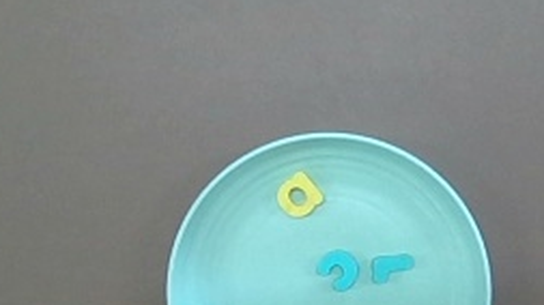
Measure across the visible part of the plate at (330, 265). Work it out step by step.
Physical size ≈ 19.6 cm
Edge pixels: (168, 292), (491, 292)
Size in pixels = 491 − 168 = 323 px
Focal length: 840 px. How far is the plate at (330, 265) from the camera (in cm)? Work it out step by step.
Depth = focal length × physical size / size in pixels = 840 × 19.6 / 323 = 51.0 cm
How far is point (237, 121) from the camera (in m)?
0.52
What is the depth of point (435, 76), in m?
0.52
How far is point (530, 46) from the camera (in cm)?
51.5
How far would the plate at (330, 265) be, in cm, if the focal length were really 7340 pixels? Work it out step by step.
Depth = focal length × physical size / size in pixels = 7340 × 19.6 / 323 = 445.4 cm
